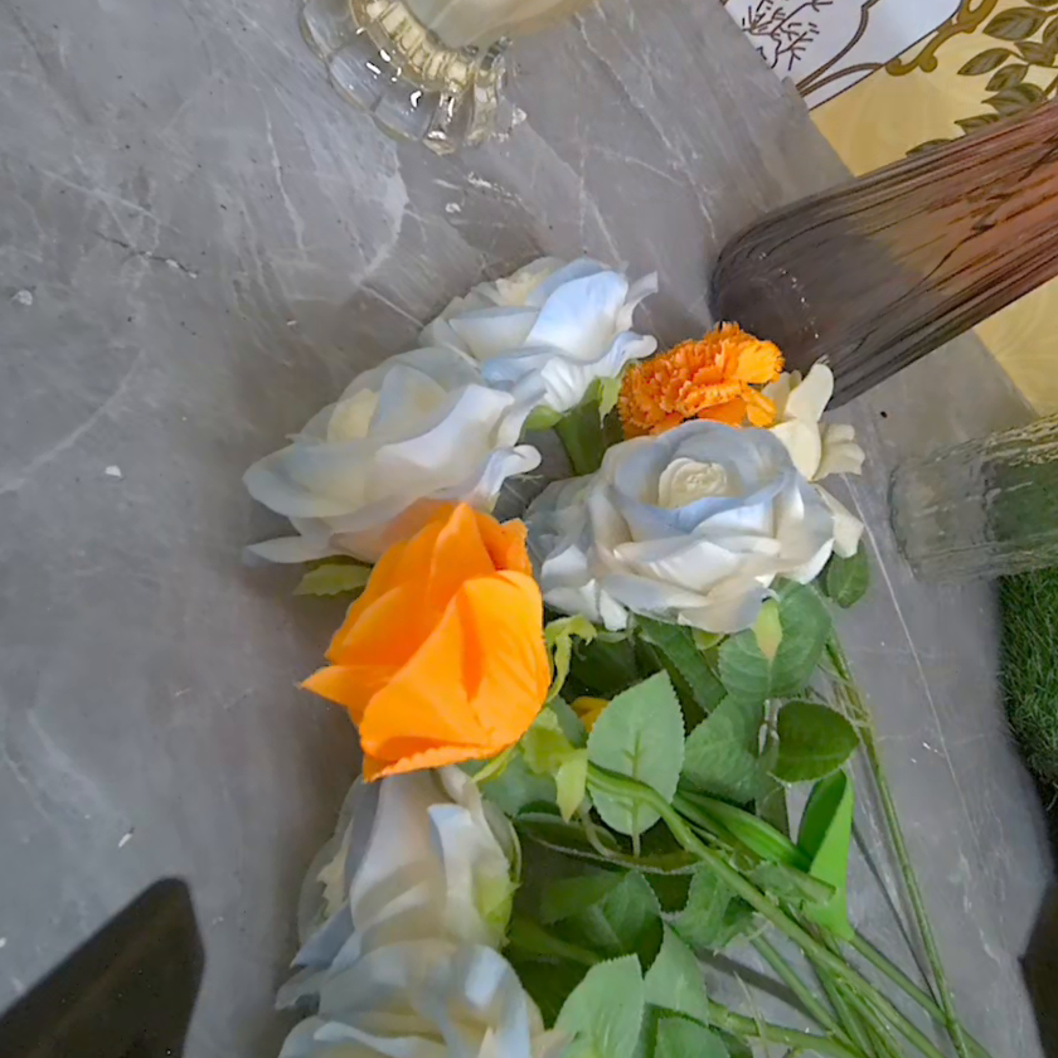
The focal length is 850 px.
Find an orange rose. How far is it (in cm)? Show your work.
Pixel: (437, 666)
Endpoints: (402, 539), (447, 764)
Size in the image = √((447 - 402)² + (764 - 539)²) = 229 px
Actual size ≈ 5.5 cm
Depth = focal length · actual size / size in the image = 850 · 5.5 / 229 = 20.4 cm
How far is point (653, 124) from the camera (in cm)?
46.1
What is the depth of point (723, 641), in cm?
28.3
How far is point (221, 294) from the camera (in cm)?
27.0
